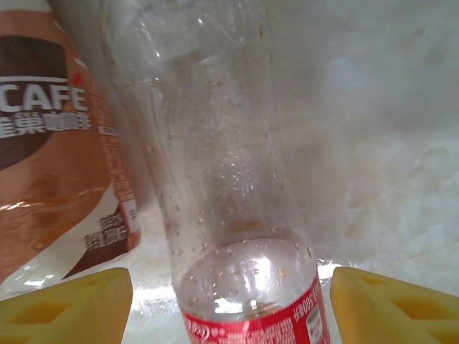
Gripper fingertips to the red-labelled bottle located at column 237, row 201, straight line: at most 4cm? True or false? False
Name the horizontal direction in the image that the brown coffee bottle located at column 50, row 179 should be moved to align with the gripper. right
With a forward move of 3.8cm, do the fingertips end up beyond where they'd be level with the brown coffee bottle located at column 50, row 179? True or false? True
